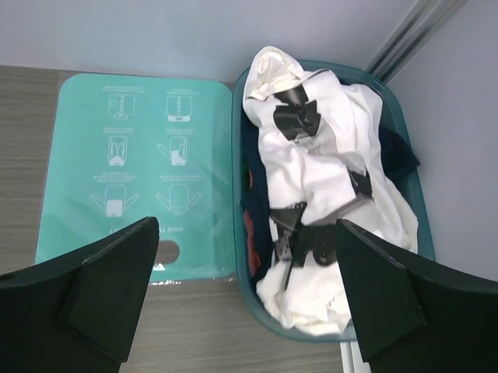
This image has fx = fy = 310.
how far till the fingertips are even with the teal folding board at <142, 144>
23.6cm

How far does the hand need to go straight ahead to be even with the cloth at <310, 153>?
16.1cm

Which side of the fingers is the teal folding board at <142, 144> on, and how far over?
14.9cm to the left

In this wrist-cam shot, is the cloth at <310, 153> on the left or the right side of the fingers?
Right

